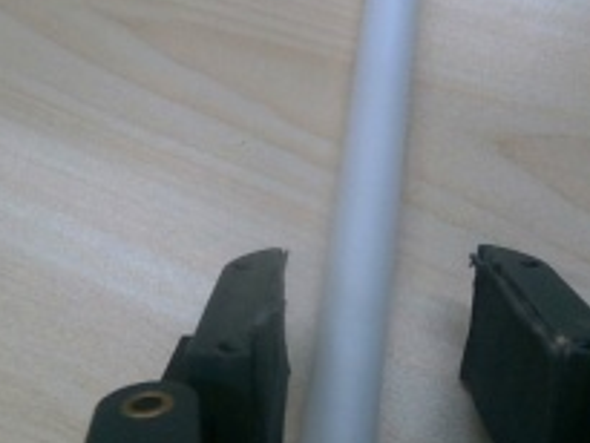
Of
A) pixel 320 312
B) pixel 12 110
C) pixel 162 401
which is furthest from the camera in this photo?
pixel 12 110

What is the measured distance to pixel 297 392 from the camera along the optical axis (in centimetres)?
11.0

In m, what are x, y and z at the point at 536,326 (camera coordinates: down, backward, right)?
(0.012, -0.072, 0.029)

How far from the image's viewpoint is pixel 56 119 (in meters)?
0.144

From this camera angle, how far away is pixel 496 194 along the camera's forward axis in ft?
0.412

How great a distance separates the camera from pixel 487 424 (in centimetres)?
9.4

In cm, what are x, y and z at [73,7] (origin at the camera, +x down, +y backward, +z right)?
(-5.3, -16.0, -5.5)

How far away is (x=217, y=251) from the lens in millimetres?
124

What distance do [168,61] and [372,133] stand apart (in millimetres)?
53

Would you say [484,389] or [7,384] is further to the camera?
[7,384]

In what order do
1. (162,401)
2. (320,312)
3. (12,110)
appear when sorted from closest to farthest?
1. (162,401)
2. (320,312)
3. (12,110)

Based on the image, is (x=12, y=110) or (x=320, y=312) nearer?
(x=320, y=312)

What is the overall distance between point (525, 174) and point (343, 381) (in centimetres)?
5.9

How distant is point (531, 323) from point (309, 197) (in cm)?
6.3

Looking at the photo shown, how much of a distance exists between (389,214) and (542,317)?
5.1 cm

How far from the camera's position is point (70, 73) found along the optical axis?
5.90 inches

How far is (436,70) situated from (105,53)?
0.078 m

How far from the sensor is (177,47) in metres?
0.151

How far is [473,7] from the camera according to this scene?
15.0 cm

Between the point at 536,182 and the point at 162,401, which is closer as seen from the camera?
the point at 162,401

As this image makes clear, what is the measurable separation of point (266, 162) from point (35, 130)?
53 millimetres

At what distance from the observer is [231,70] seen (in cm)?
14.6

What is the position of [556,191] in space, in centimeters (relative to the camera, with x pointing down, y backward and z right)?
(-0.6, -12.5, 5.3)
